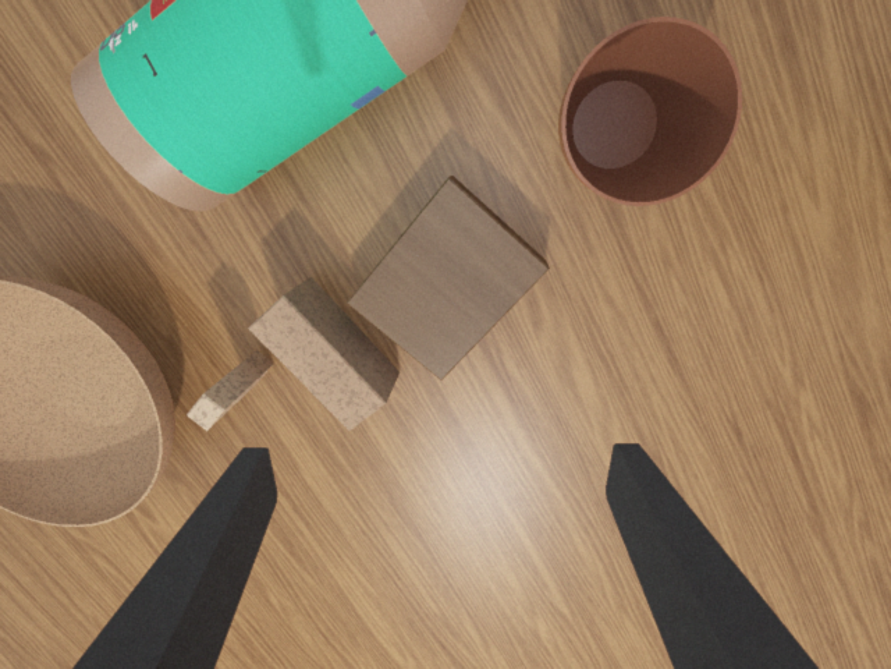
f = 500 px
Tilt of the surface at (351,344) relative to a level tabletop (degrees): 90 degrees
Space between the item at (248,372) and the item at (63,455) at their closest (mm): 25 mm
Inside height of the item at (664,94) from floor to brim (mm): 55 mm
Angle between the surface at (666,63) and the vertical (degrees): 13 degrees
